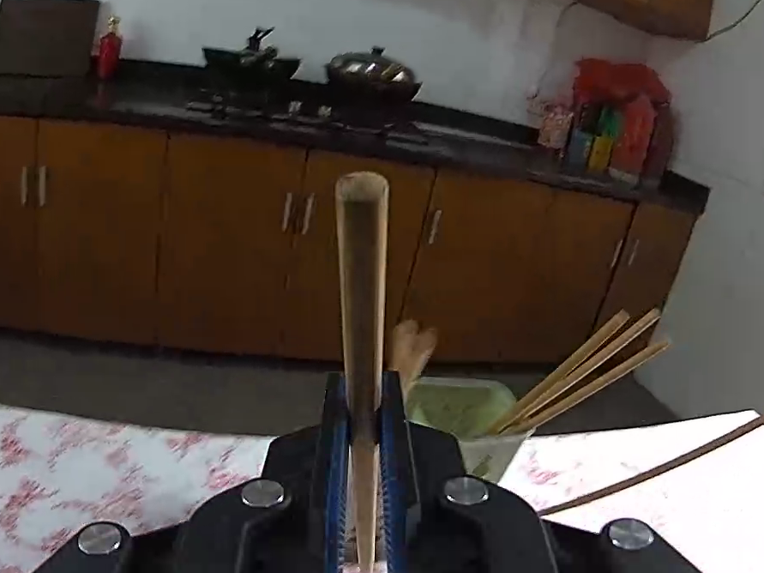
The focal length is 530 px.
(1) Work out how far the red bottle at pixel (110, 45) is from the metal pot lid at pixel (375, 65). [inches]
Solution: roughly 36.4 inches
